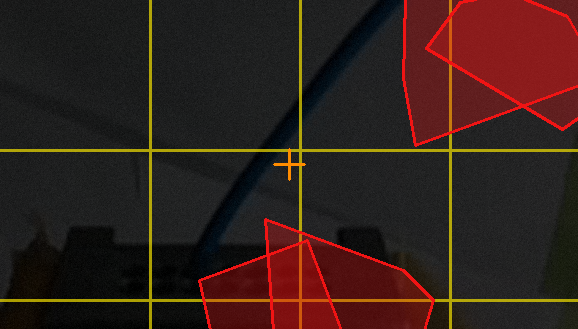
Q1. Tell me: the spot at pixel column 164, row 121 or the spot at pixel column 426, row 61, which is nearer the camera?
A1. the spot at pixel column 426, row 61

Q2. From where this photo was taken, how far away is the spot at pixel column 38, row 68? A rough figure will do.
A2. ~45 cm

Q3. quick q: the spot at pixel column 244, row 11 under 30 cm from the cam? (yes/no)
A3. no

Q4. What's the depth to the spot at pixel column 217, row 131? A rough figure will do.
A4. ~43 cm

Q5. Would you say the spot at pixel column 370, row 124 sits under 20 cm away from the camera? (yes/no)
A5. no

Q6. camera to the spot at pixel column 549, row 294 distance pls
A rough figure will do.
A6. ~40 cm

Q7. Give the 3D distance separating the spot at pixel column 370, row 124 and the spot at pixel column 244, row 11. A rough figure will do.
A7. ~7 cm

